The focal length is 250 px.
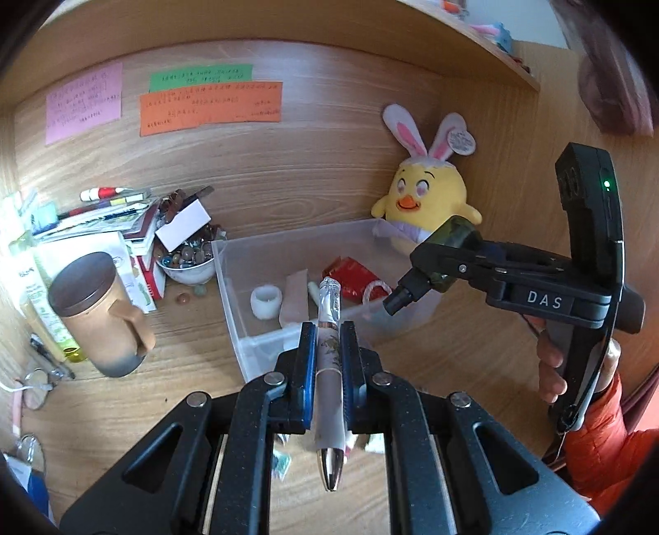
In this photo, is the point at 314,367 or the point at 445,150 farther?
the point at 445,150

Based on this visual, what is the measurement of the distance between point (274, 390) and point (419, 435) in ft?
0.15

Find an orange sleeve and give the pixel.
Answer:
(606, 444)

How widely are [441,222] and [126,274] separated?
1.441ft

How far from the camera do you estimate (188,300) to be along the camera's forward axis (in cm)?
30.0

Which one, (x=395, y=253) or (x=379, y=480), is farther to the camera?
(x=395, y=253)

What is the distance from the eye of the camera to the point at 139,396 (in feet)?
0.59

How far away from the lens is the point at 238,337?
0.18 metres

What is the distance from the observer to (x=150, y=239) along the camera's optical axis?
0.831 ft

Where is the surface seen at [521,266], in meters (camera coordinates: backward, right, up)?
(-0.118, 0.113, 0.000)

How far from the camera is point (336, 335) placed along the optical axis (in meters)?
0.12

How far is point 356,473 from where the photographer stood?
160 mm

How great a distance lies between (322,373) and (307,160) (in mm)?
358

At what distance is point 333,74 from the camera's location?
0.31 m

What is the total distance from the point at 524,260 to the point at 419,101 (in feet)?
1.26

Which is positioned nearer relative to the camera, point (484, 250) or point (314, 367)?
point (314, 367)

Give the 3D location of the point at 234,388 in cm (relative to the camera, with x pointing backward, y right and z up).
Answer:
(-21.6, -9.4, -12.0)

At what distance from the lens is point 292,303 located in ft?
0.94
